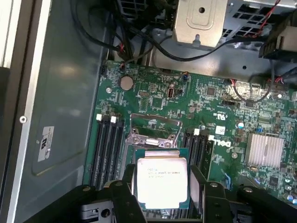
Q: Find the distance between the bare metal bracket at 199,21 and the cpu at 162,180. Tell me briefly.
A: Approximately 156 mm.
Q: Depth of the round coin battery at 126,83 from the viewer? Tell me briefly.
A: The round coin battery at 126,83 sits about 263 mm away.
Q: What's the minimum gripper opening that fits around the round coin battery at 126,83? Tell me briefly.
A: That'd be about 21 mm.
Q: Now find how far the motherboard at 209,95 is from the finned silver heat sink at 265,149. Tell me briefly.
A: Looks like 108 mm.
